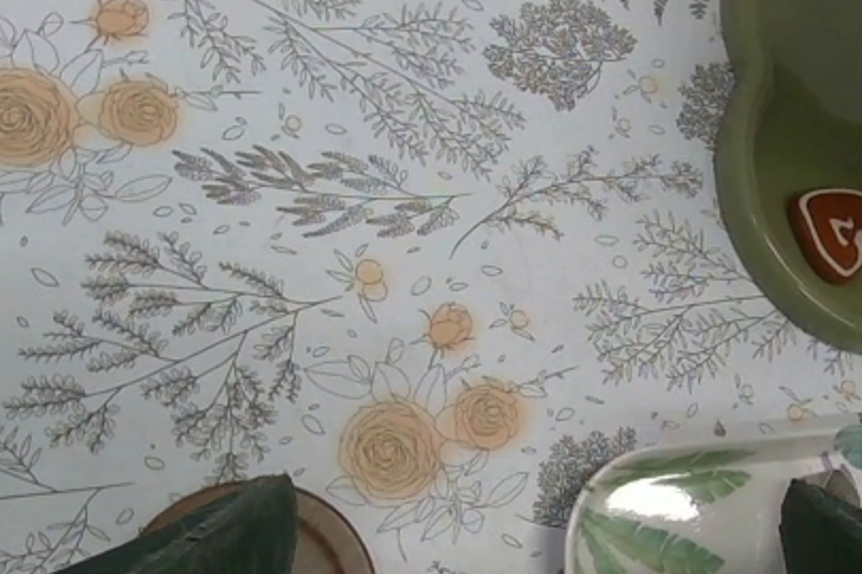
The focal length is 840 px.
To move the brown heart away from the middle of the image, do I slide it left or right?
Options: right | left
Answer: right
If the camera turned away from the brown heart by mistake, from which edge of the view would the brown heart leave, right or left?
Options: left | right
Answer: right
